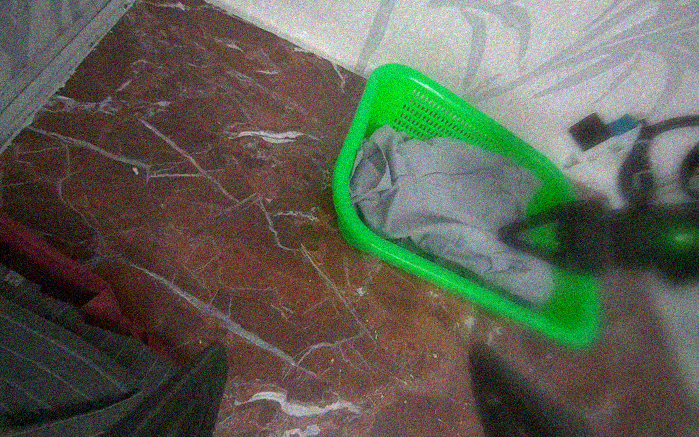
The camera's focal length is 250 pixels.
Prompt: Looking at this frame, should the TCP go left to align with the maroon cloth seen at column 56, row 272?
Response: Yes.

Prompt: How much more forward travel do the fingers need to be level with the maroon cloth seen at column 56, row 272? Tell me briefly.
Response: Looks like 8.5 cm.

